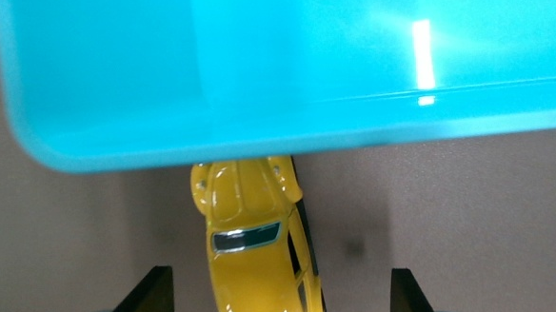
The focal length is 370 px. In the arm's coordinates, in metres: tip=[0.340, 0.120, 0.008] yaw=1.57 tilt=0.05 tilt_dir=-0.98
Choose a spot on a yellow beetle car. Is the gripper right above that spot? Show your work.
Yellow beetle car: pixel (262, 270)
Where the gripper would land: (283, 275)
Gap right in the image ≈ -0.006 m
Gap up in the image ≈ 0.013 m
Image right, in the arm's axes = (cos(yaw), sin(yaw)) = (cos(1.57), sin(1.57)) = (0.001, 1.000)
Image up, in the arm's axes = (-sin(yaw), cos(yaw)) = (-1.000, 0.001)
Move = gap right × image right + gap up × image up = -0.006 × (0.001, 1.000) + 0.013 × (-1.000, 0.001) = (-0.013, -0.006) m
Goal = tip + move = (0.340, 0.120) + (-0.013, -0.006) = (0.327, 0.114) m
Distance to move = √((-0.013)² + (-0.006)²) = 0.014 m
Lined up (within 0.02 m)? 0.014 < 0.02, so yes
